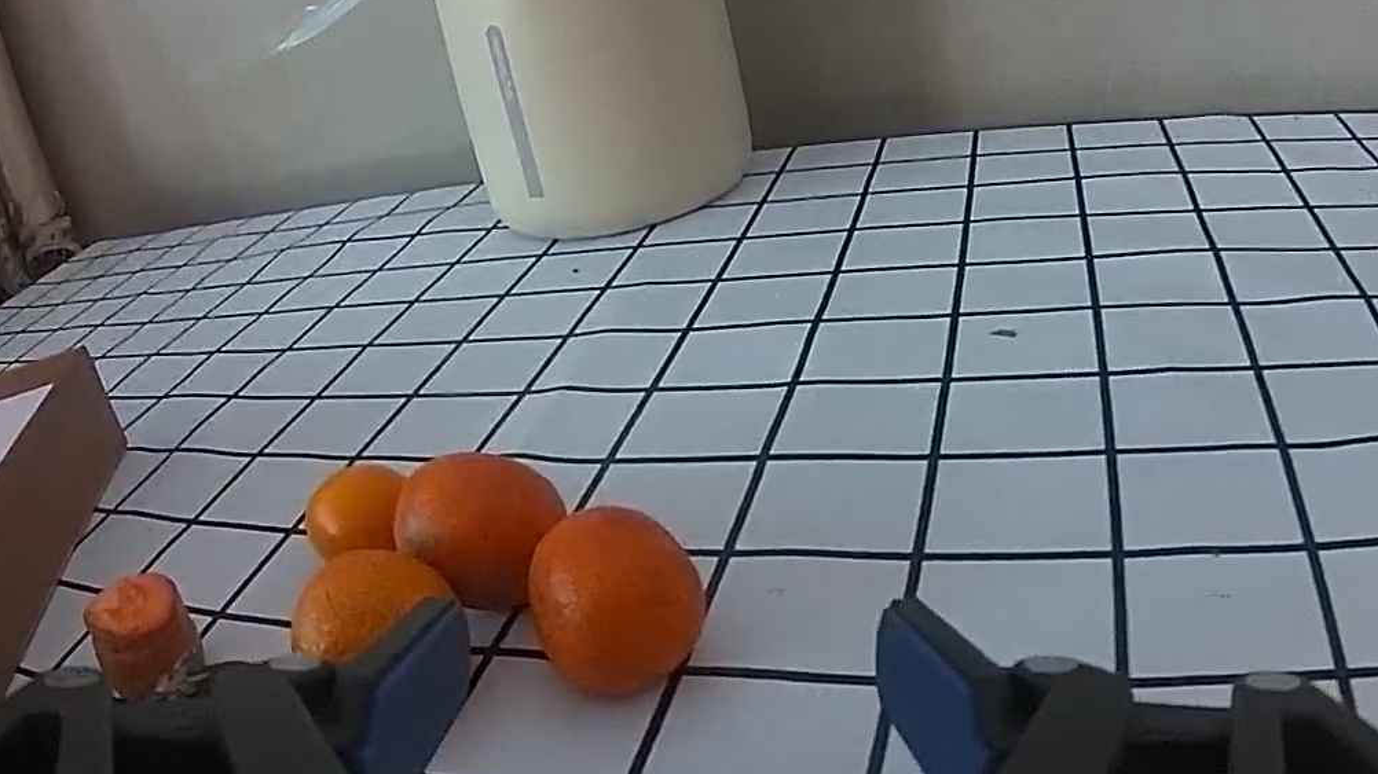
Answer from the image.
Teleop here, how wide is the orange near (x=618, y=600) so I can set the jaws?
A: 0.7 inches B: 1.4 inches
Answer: B
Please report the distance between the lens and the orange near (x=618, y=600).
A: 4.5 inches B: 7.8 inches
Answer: B
